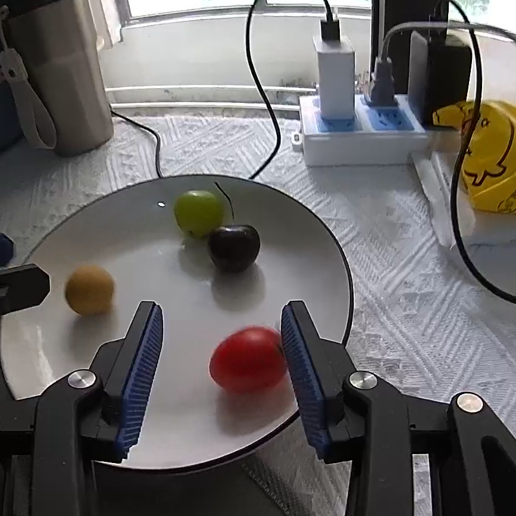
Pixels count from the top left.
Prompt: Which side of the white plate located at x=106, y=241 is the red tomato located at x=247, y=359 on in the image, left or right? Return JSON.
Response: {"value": "right"}

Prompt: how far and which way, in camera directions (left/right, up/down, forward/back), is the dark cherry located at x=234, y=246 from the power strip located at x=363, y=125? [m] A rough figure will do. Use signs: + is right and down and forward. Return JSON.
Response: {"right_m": -0.10, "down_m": 0.08, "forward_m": -0.07}

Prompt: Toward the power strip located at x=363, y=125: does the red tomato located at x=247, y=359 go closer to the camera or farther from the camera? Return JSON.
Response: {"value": "farther"}

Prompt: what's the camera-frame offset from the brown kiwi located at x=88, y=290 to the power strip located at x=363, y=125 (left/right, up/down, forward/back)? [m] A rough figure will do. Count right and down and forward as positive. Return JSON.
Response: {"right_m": 0.17, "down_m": -0.11, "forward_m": 0.08}

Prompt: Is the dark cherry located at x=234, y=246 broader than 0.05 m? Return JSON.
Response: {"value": false}

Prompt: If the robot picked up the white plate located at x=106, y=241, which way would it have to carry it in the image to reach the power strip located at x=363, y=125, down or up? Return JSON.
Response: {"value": "up"}

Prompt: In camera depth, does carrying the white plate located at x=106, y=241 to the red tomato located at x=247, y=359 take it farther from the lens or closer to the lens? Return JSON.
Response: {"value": "closer"}

